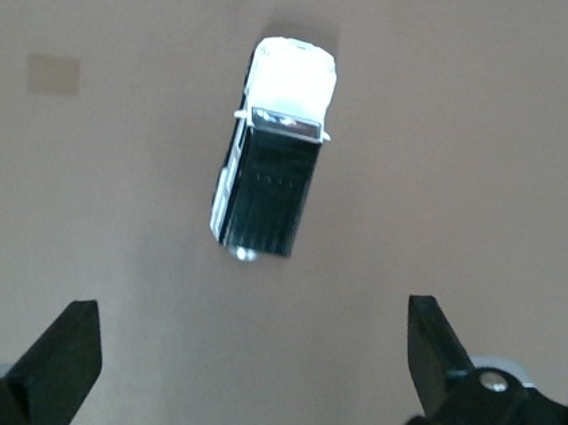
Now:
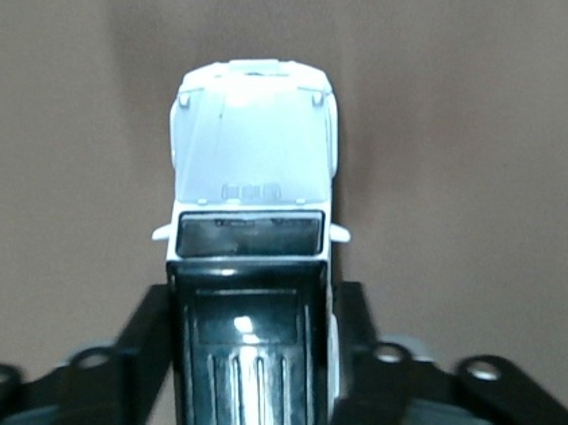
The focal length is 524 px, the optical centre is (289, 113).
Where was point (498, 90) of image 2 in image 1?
[409, 93]
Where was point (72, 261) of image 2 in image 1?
[159, 126]
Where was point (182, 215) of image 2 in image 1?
[252, 108]
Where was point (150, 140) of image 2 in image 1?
[226, 70]
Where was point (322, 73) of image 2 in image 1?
[332, 57]
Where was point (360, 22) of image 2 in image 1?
[353, 39]
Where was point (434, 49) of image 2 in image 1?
[384, 63]
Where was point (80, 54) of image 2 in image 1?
[202, 12]
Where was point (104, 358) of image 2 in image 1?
on the gripper
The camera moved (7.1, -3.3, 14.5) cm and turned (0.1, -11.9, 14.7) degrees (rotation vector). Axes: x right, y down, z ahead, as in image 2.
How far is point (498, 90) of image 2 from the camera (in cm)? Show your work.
Same point in image 1: (409, 93)
Lens distortion: small
Corrected for the turn = (409, 93) rotated by (-0.1, 11.9, -14.7) degrees = (520, 46)
Shift in y = 46 − 90 = -44 px
Pixels from centre = 46 − 113 = -67 px
Depth = (focal length × move down − pixels from centre × move ahead) ÷ shift = (524 × (-3.3) − (-67) × 14.5) ÷ (-44) = (-1729.2 − (-971.5)) ÷ (-44) = -757.7 ÷ (-44) = 17.2 cm
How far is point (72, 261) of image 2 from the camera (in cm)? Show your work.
Same point in image 1: (159, 126)
Lens distortion: small
Corrected for the turn = (159, 126) rotated by (-0.1, 11.9, -14.7) degrees = (277, 145)
Shift in x = 277 − 72 = 205 px
Pixels from centre = 277 − 289 = -12 px
Depth = (focal length × move right − pixels from centre × move ahead) ÷ shift = (524 × 7.1 − (-12) × 14.5) ÷ 205 = (3720.4 − (-174)) ÷ 205 = 3894.4 ÷ 205 = 19.0 cm
